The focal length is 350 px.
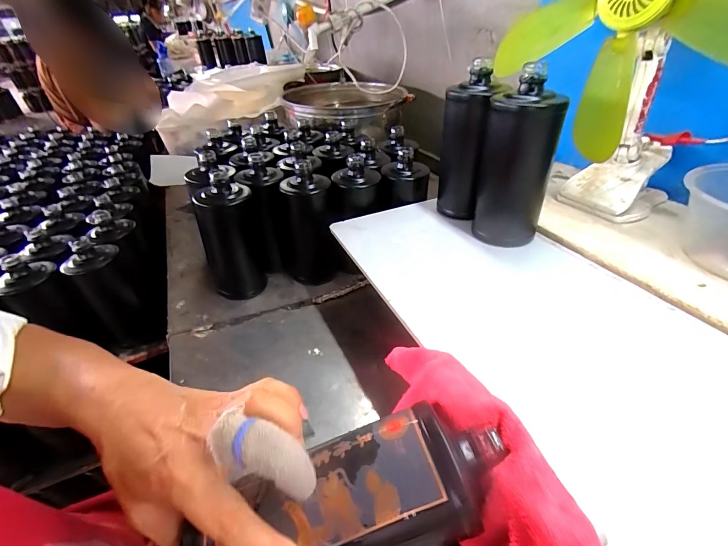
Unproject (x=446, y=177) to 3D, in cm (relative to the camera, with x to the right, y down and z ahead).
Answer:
(12.2, -14.1, 51.7)

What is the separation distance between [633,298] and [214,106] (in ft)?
3.31

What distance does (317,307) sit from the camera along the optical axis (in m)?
0.56

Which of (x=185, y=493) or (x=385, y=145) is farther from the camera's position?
(x=385, y=145)

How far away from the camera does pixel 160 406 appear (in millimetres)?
227

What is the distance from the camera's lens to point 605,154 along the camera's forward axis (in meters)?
0.42

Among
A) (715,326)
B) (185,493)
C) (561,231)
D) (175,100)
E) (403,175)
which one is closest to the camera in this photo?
(185,493)

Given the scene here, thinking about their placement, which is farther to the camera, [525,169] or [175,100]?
[175,100]

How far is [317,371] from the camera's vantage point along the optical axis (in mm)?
447

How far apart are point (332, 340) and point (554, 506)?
0.34 meters

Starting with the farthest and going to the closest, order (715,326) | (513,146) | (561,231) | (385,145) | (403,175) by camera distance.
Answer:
(385,145)
(403,175)
(561,231)
(513,146)
(715,326)

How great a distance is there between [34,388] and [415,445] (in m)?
0.27

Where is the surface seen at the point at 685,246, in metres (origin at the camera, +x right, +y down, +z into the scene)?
(0.375, -0.031, 0.408)

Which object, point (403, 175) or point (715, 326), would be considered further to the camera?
point (403, 175)

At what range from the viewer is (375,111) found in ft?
2.59

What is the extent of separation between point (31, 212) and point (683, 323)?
1.06 meters

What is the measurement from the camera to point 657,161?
0.47 metres

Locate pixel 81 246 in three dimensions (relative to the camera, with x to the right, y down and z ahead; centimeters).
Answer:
(-42.8, -4.1, 53.1)

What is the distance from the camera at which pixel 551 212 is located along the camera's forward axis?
49.4cm

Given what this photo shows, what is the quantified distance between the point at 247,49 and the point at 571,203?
1844 millimetres

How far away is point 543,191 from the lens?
0.42 meters

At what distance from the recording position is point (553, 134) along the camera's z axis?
0.38 m

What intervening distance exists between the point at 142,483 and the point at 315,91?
102.4cm
